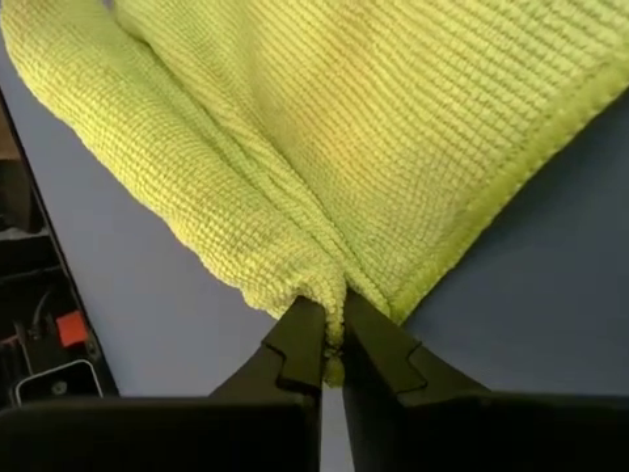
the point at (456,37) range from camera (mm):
89
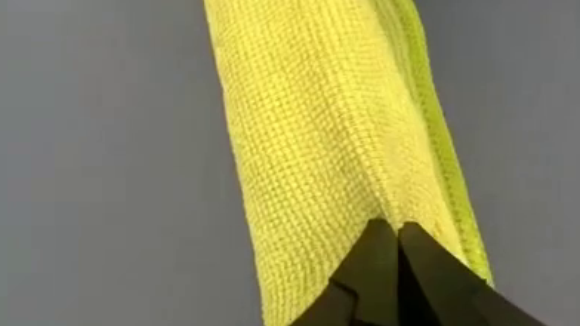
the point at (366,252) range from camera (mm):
85
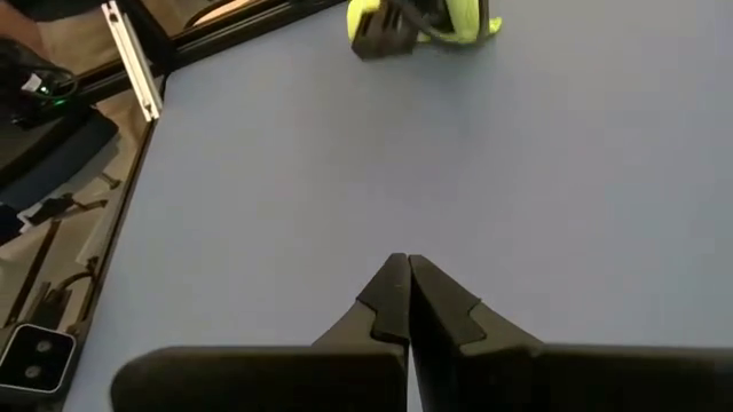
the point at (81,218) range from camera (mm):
2164
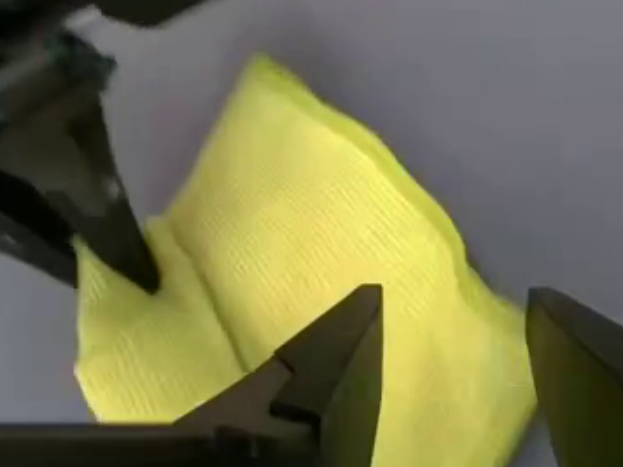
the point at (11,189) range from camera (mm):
192
